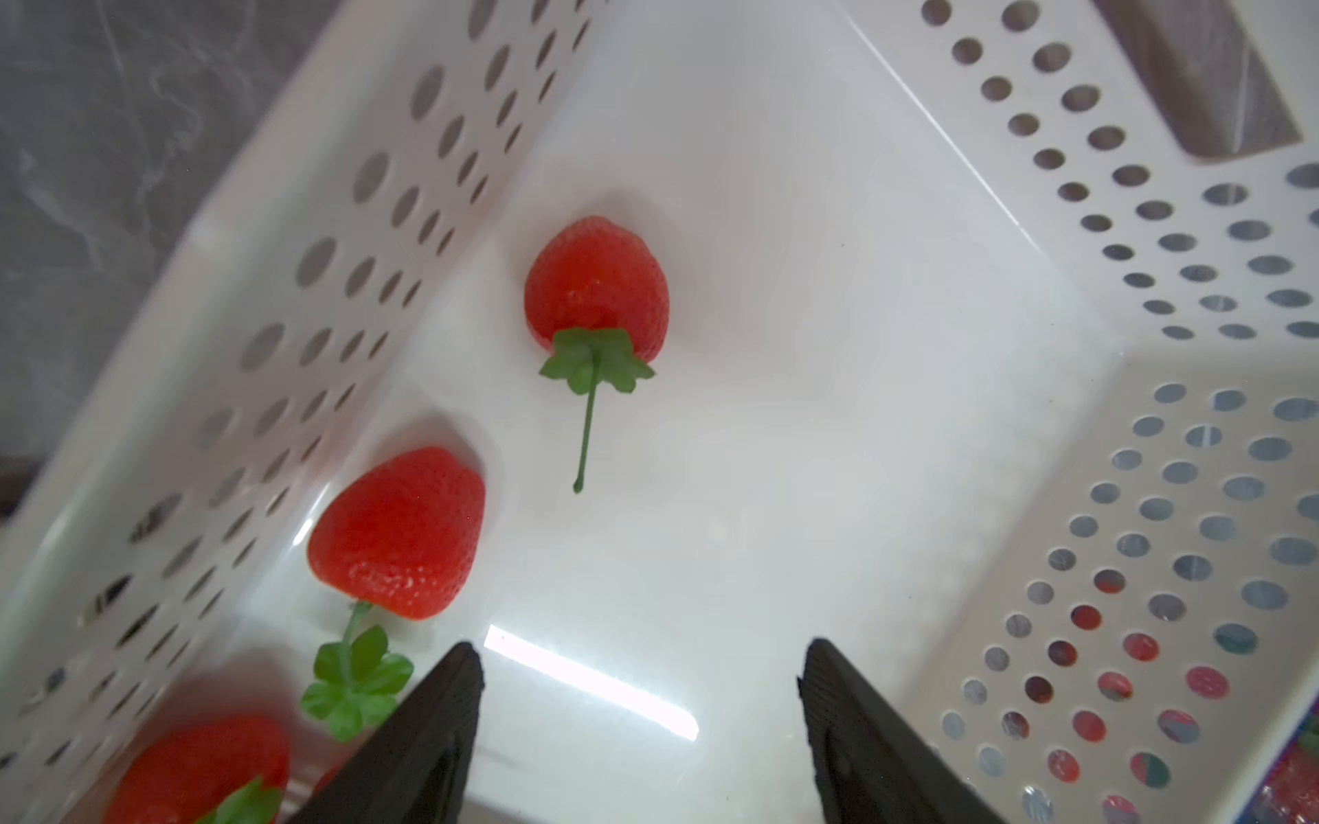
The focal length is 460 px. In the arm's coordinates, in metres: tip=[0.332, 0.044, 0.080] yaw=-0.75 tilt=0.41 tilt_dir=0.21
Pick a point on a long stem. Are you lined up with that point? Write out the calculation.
Long stem: at (587, 425)
Where the gripper would land: (602, 540)
Offset right in the picture ~ -0.004 m
Offset up in the picture ~ 0.038 m
Picture right, in the arm's axes = (cos(yaw), sin(yaw)) = (cos(-0.75), sin(-0.75)) = (0.732, -0.682)
Picture up, in the arm's axes = (-sin(yaw), cos(yaw)) = (0.682, 0.732)
Move = offset right * picture right + offset up * picture up = -0.004 * (0.732, -0.682) + 0.038 * (0.682, 0.732) = (0.023, 0.031) m
New position = tip + move = (0.332, 0.044) + (0.023, 0.031) = (0.355, 0.075) m
Distance to move = sqrt(0.023**2 + 0.031**2) = 0.039 m
Lined up (within 0.02 m)? 0.039 >= 0.02, so no
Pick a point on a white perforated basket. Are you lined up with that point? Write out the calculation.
White perforated basket: at (1179, 500)
Where the gripper would land: (602, 540)
Offset right in the picture ~ 0.193 m
Offset up in the picture ~ 0.009 m
Picture right, in the arm's axes = (cos(yaw), sin(yaw)) = (cos(-0.75), sin(-0.75)) = (0.732, -0.682)
Picture up, in the arm's axes = (-sin(yaw), cos(yaw)) = (0.682, 0.732)
Move = offset right * picture right + offset up * picture up = 0.193 * (0.732, -0.682) + 0.009 * (0.682, 0.732) = (0.147, -0.125) m
New position = tip + move = (0.332, 0.044) + (0.147, -0.125) = (0.479, -0.081) m
Distance to move = sqrt(0.147**2 + (-0.125)**2) = 0.193 m
Lined up (within 0.02 m)? 0.193 >= 0.02, so no
